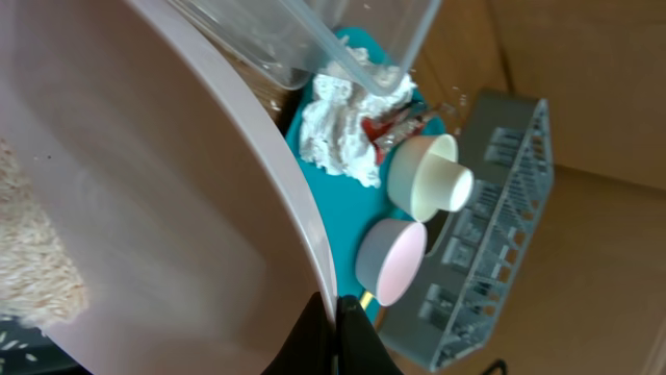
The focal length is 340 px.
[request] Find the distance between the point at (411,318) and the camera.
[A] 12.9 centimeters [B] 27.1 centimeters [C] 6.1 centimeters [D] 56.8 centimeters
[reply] [D]
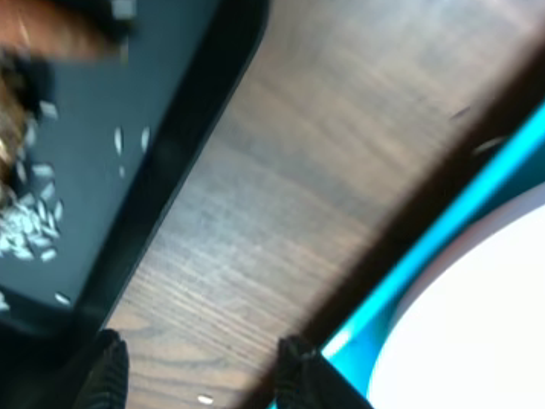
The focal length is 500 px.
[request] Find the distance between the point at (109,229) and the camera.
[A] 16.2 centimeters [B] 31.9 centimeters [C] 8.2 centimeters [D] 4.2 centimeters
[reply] [A]
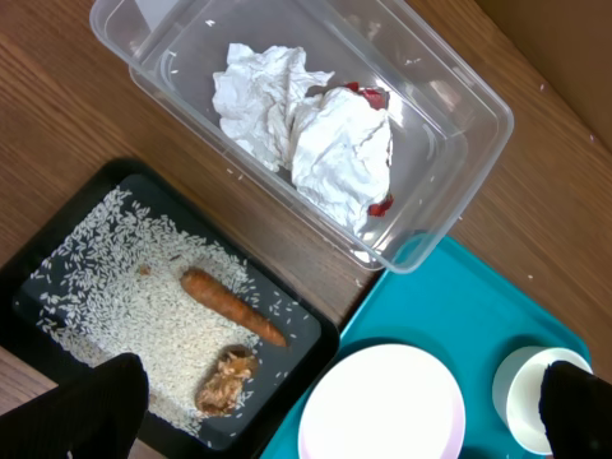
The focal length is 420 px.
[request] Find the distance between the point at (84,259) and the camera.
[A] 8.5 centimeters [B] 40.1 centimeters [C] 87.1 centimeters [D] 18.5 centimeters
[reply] [B]
